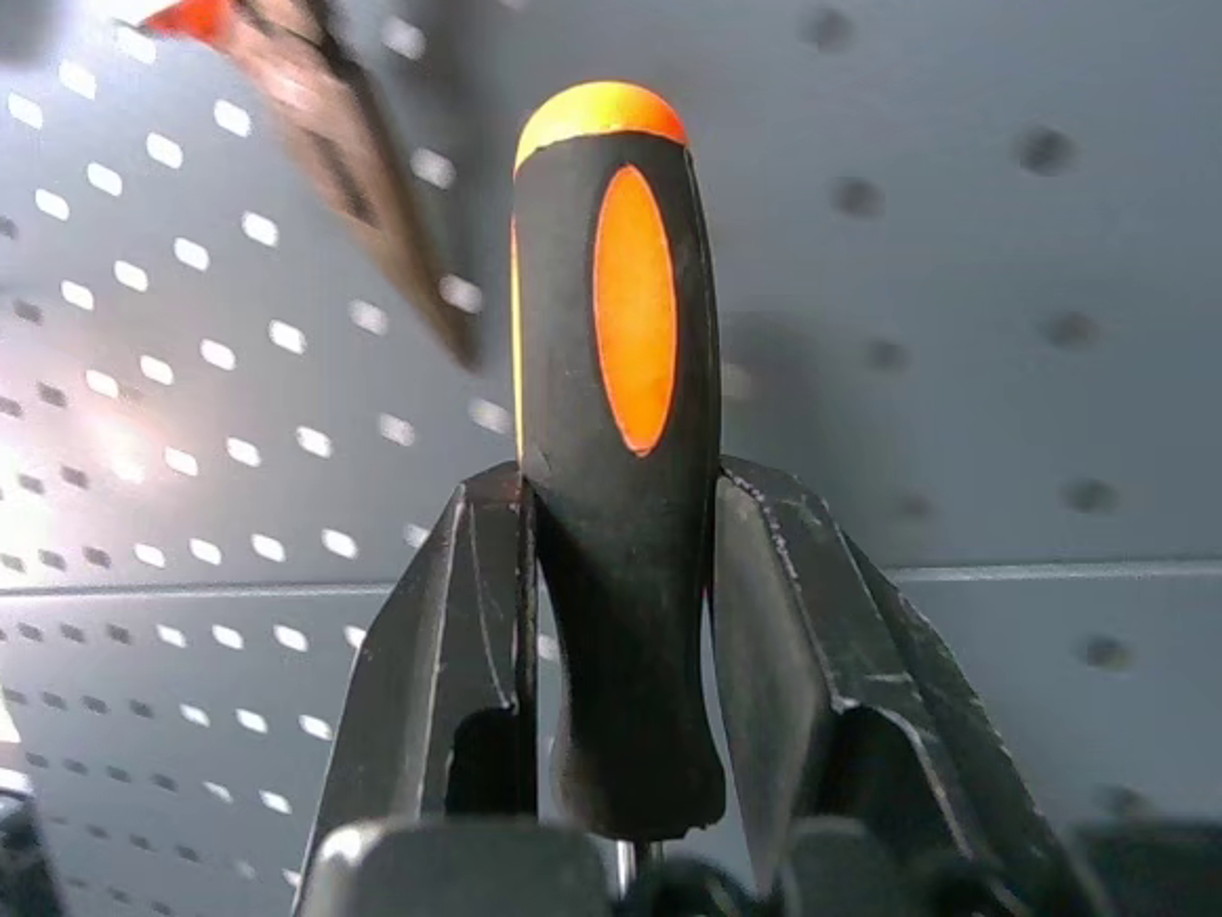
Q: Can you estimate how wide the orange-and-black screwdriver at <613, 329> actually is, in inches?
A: Probably around 0.8 inches.
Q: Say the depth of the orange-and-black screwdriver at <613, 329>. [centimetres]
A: The orange-and-black screwdriver at <613, 329> sits about 8.6 centimetres away.
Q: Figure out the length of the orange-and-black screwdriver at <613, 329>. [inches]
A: It comes to about 3.2 inches.
